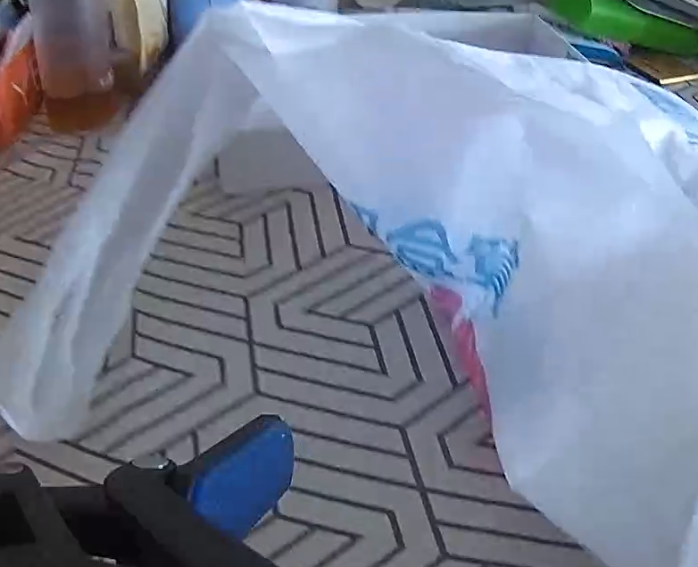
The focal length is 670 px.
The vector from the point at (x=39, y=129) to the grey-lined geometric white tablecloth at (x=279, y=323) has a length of two hundred eighty millimetres.
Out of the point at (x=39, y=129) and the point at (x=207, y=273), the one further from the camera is the point at (x=39, y=129).
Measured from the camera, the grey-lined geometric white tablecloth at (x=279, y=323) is three hundred thirteen millimetres away.
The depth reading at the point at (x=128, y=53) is four hundred fifty millimetres.
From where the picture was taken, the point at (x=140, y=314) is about three hundred seventeen millimetres away.
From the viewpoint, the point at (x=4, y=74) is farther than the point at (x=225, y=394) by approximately one hundred thirty-two millimetres.
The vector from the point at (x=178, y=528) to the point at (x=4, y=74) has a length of four hundred forty-one millimetres.
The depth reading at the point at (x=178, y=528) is eighty-one millimetres.
